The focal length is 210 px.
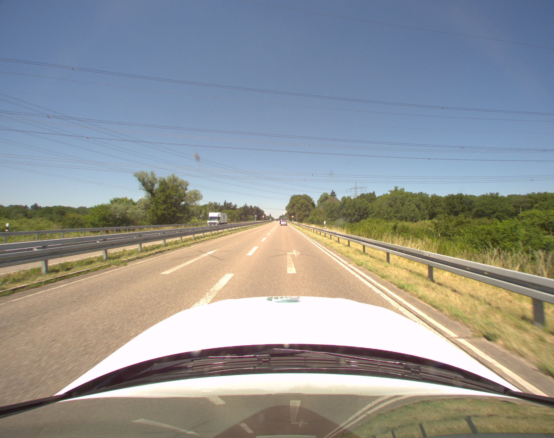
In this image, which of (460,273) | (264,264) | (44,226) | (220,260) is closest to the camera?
(460,273)

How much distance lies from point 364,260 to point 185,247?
9616mm

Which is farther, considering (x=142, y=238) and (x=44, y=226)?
(x=44, y=226)

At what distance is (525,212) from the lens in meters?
49.4

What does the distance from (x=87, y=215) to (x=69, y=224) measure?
4.19 metres

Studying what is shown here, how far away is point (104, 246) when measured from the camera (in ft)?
25.4

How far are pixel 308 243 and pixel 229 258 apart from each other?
6096mm

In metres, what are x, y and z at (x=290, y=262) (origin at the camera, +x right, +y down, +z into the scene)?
(0.36, 1.57, 7.35)

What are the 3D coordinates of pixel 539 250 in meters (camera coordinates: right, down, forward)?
(12.34, 1.55, 9.91)

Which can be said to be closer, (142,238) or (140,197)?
(142,238)

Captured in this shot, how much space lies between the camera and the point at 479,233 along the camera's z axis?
39.5 feet

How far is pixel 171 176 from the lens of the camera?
55871mm

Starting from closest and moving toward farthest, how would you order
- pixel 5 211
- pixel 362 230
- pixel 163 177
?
pixel 362 230 < pixel 163 177 < pixel 5 211

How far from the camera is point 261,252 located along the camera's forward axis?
32.0 ft

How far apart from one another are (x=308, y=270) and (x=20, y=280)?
726 cm

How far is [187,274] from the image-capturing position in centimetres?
606

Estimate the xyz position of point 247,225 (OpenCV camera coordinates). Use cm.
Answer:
(-619, 144, 3852)

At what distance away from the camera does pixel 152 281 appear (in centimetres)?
528

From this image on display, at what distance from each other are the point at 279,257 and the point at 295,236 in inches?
434

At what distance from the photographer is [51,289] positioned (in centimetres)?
475

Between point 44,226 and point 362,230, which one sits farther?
point 44,226

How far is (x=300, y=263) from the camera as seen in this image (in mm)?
7194

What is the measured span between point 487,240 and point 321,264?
1064 cm
